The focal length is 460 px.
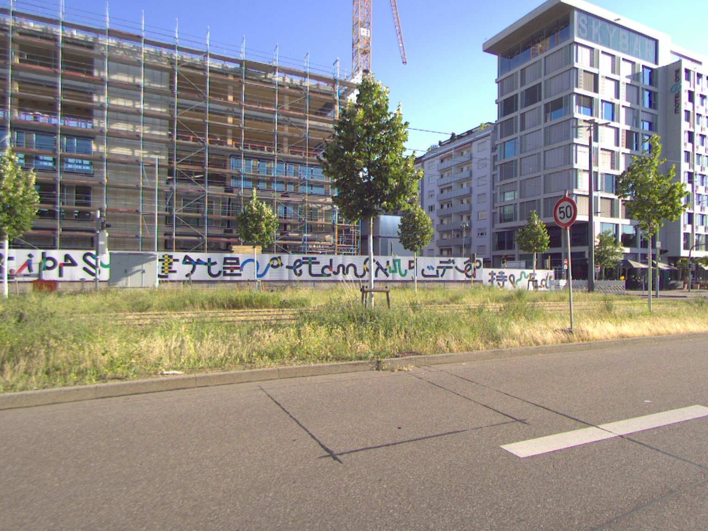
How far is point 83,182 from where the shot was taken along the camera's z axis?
38.9 metres

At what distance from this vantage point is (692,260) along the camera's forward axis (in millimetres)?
58095

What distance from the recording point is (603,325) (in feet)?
31.1

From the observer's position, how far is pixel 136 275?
2365cm

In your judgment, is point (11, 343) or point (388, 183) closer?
point (11, 343)

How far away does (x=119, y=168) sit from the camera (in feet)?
131

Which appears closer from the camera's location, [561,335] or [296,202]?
[561,335]

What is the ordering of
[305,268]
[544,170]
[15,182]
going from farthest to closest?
[544,170]
[305,268]
[15,182]

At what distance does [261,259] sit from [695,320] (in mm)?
30393

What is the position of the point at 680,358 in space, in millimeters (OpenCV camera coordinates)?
(5387, 1476, 7241)

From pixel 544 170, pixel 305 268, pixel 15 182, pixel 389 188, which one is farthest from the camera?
pixel 544 170

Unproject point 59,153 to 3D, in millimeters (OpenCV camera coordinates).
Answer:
(-23331, -8532, 37501)

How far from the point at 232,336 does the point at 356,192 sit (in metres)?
4.12

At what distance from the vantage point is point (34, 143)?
3690 cm

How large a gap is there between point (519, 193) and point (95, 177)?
51.6 meters

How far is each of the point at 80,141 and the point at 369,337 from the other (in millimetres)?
39124

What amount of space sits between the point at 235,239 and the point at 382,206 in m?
35.8

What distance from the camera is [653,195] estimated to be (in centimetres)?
1387

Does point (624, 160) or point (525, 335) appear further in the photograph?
point (624, 160)

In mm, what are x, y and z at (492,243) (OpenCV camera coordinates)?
(23218, -3429, 74906)

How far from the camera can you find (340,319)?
9.02m

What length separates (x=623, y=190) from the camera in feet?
48.6

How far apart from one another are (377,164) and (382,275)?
98.2ft
